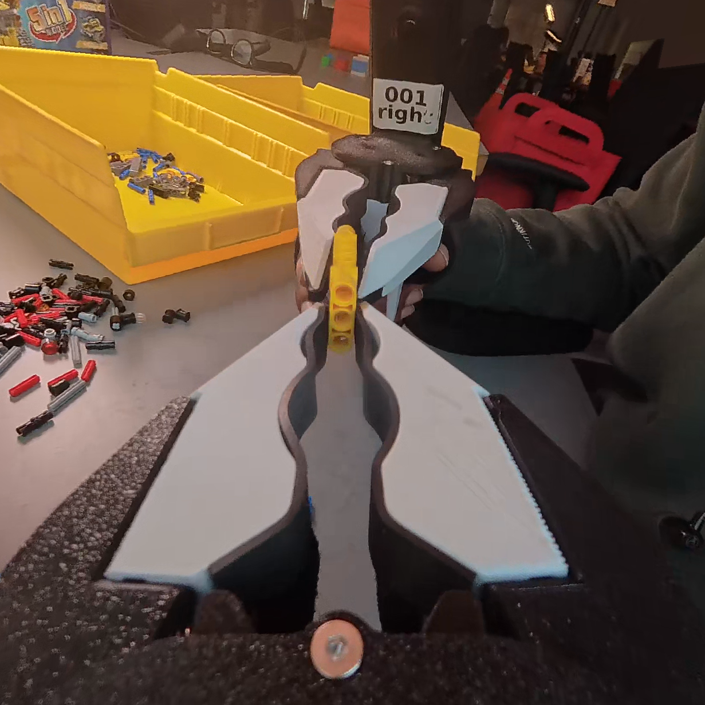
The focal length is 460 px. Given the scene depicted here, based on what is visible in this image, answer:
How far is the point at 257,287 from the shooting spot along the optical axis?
37.9 cm

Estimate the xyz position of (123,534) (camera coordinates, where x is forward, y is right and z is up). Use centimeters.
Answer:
(6.8, -3.4, -2.7)

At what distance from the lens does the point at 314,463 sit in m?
0.248

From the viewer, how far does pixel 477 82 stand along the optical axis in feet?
12.261

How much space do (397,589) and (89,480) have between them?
0.180 feet

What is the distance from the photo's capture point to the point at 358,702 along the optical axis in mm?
49

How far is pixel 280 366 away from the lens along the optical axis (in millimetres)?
105

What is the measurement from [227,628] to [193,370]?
0.244 metres

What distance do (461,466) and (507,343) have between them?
308 millimetres

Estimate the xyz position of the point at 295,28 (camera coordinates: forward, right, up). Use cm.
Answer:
(415.7, -51.5, 290.1)

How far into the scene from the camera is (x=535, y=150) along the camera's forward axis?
3.493ft

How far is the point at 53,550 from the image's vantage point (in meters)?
0.066

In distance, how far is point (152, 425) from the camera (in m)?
0.088

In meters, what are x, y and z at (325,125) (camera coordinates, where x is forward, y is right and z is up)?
(0.456, -0.028, 0.224)

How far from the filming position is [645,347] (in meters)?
0.276
